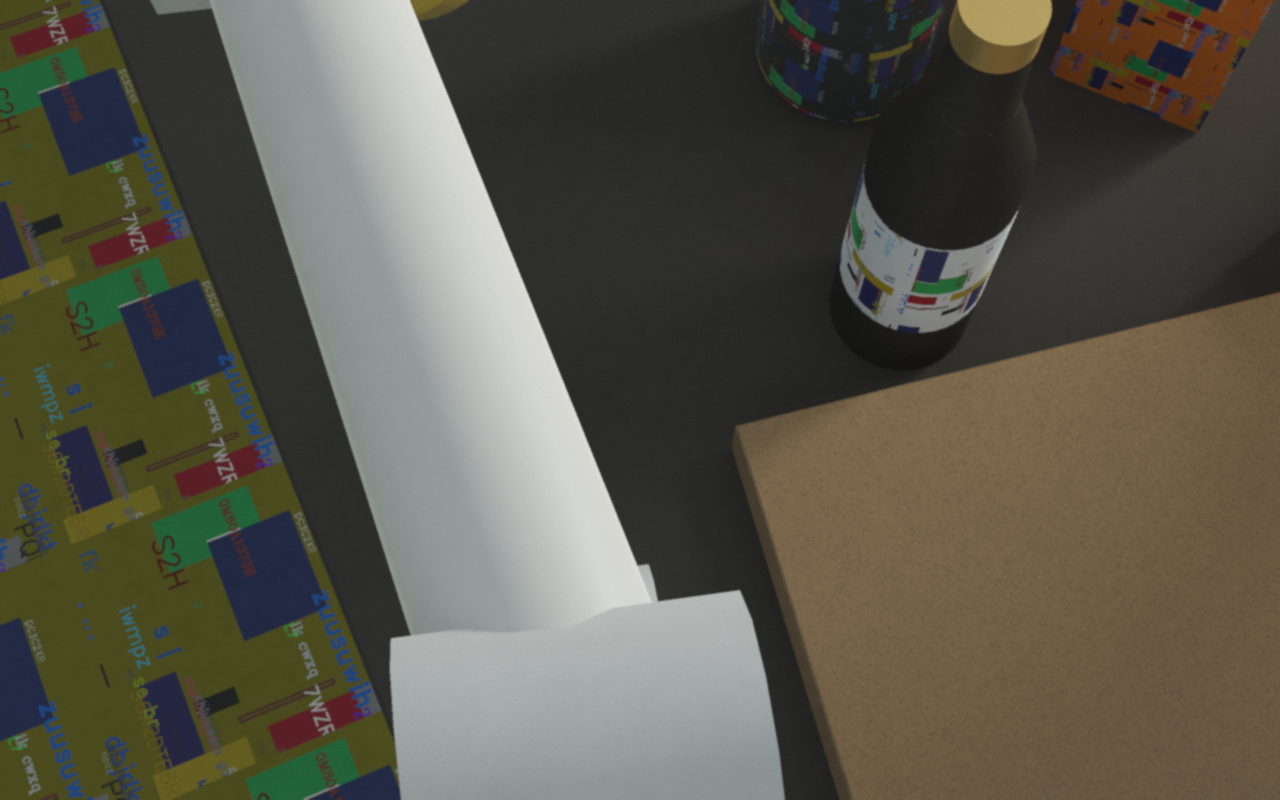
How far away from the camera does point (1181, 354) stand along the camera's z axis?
800 mm

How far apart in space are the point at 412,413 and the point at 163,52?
52.2 cm

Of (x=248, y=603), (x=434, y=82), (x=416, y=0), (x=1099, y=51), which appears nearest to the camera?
(x=434, y=82)

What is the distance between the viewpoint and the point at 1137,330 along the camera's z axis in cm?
80.4

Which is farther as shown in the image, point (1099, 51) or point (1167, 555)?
point (1099, 51)

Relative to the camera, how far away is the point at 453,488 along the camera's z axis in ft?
1.285

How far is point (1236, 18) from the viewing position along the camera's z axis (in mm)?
790

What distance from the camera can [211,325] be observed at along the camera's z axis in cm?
161.1

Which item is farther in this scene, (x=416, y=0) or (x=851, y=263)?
(x=851, y=263)

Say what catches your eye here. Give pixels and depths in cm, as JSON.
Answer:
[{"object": "bottle", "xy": [940, 190], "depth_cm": 68.5}]

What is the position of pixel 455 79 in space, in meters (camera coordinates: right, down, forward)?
(-0.083, -0.144, 0.871)

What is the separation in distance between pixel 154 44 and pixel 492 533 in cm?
55.7

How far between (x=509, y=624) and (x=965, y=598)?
41.7 centimetres

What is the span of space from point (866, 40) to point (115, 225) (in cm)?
100.0

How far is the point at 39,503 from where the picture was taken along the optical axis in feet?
5.085

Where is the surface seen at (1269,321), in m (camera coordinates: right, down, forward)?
(0.261, -0.033, 0.806)

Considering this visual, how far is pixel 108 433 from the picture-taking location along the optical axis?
1.573 meters

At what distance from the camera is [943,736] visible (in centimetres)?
73.9
